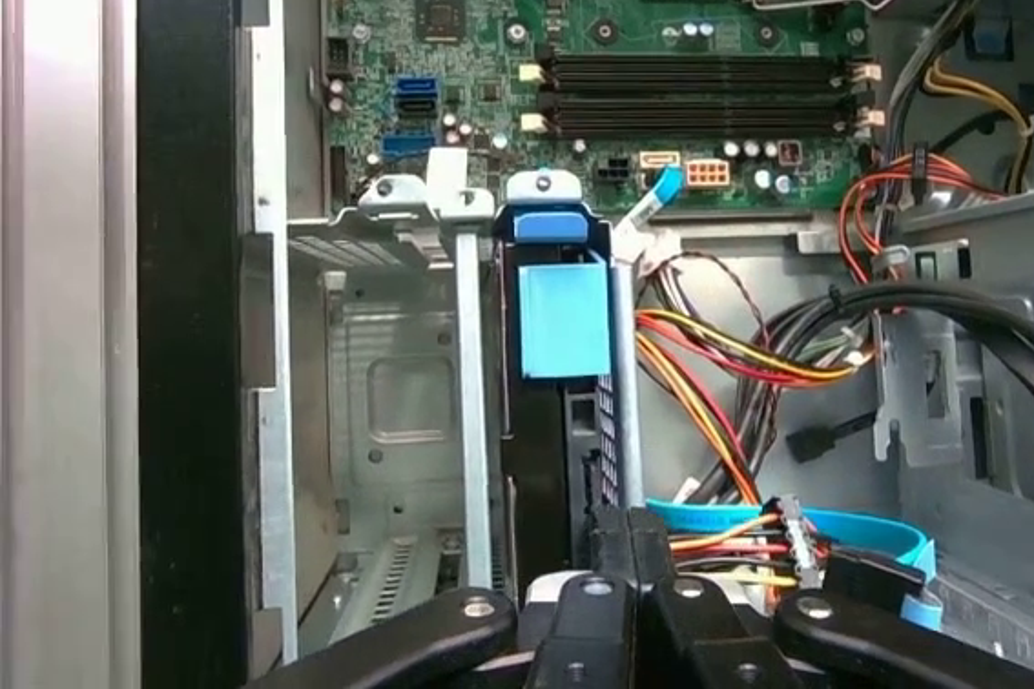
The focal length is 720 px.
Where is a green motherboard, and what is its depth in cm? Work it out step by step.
Location: (434, 4)
Endpoints: (327, 13), (863, 13)
Span in the image = 863 - 327 = 536 px
Physical span ≈ 24.0 cm
Distance = focal length * physical span / span in the image = 720 * 24.0 / 536 = 32.2 cm
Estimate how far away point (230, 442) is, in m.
0.140
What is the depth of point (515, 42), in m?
0.313
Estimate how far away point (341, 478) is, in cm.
30.3
